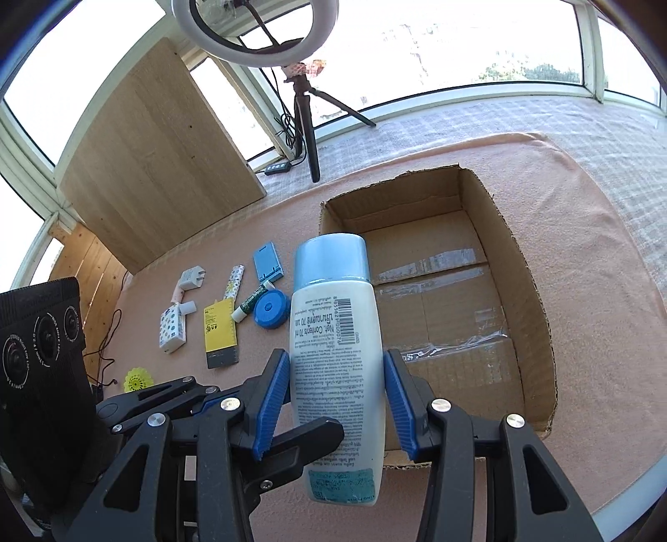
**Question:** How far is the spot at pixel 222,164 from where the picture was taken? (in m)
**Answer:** The camera is 0.410 m from the spot at pixel 222,164.

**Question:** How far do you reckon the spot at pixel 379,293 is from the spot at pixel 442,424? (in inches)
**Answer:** The distance is about 7.9 in.

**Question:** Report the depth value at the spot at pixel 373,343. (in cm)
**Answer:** 11.4 cm.

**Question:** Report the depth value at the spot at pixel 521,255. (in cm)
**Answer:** 15.8 cm, roughly.

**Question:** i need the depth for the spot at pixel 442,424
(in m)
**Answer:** Estimated at 0.067 m.

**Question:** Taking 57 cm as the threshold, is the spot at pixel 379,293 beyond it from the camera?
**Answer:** no

